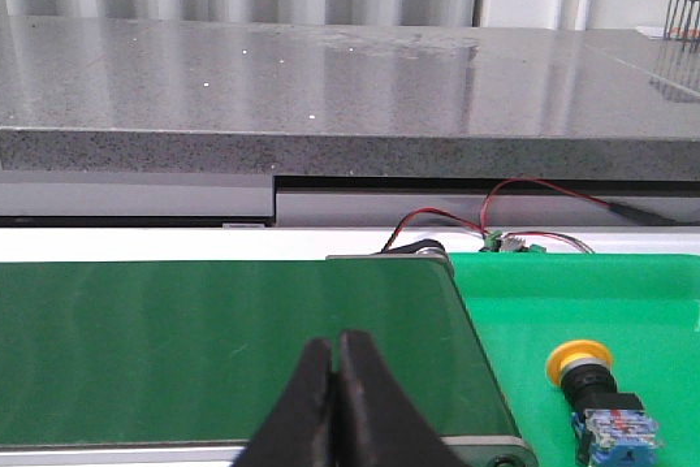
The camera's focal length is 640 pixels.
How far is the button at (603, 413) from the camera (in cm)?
32.4
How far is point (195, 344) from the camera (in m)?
0.319
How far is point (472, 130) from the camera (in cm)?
56.3
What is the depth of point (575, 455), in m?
0.344
